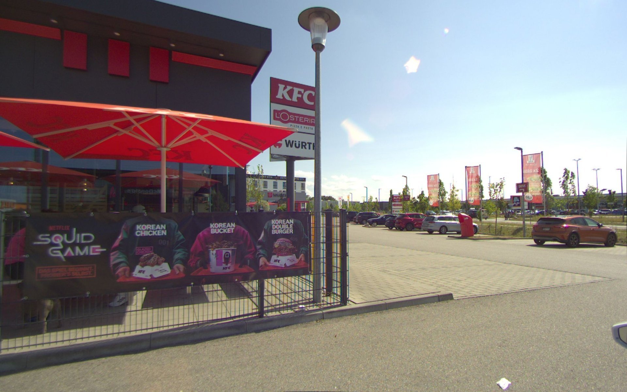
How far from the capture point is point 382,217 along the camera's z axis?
39977 mm

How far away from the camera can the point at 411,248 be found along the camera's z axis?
41.4 feet

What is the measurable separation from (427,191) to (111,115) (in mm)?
40538

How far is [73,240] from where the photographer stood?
314 cm

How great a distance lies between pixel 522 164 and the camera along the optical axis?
90.3ft

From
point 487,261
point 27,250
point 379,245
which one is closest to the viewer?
point 27,250

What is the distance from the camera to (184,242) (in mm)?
3572

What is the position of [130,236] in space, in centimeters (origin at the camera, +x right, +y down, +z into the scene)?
(-196, 38, 338)

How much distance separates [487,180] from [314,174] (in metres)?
30.6

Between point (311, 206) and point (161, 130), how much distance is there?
4146 millimetres

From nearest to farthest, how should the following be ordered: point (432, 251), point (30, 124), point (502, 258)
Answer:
point (30, 124) → point (502, 258) → point (432, 251)

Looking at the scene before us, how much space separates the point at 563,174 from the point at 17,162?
30.5 m

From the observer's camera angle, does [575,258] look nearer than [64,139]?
No

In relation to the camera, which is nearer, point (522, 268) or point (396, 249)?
point (522, 268)

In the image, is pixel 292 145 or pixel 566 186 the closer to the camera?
pixel 566 186

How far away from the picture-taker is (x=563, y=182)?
23.4 m

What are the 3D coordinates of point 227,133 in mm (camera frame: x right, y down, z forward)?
(-1819, -1292, 6639)

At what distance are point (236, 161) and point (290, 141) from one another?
38312 mm

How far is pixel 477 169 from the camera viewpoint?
34009 millimetres

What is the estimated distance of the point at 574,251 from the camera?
1233cm

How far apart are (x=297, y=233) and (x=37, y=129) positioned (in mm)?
4721

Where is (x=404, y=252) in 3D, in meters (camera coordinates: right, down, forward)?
(3.01, 1.79, 11.01)

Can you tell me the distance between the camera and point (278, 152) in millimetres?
44999
